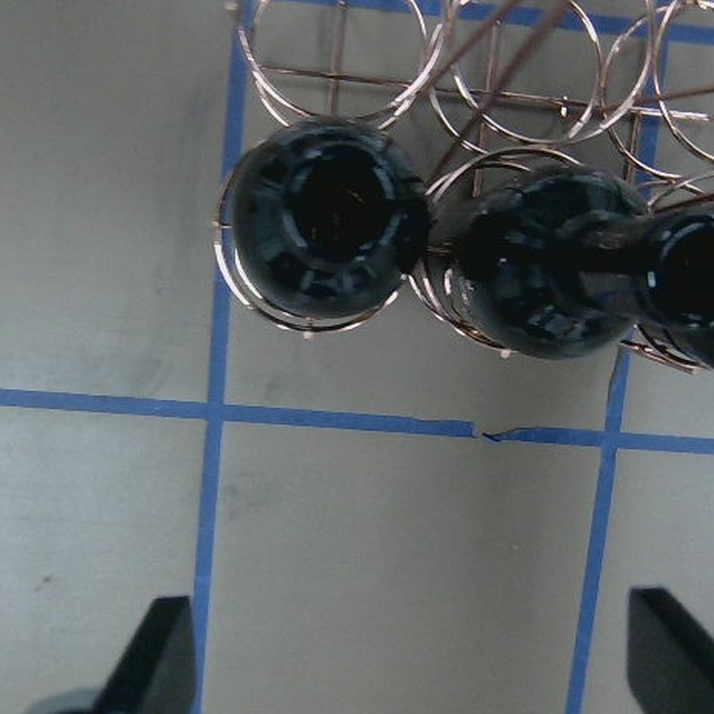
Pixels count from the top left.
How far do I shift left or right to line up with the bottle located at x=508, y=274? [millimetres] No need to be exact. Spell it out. right forty-two millimetres
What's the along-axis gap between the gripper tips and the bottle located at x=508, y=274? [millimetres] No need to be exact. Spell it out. ninety-four millimetres
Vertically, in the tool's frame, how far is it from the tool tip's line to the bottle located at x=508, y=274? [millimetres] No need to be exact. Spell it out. up seventy-five millimetres
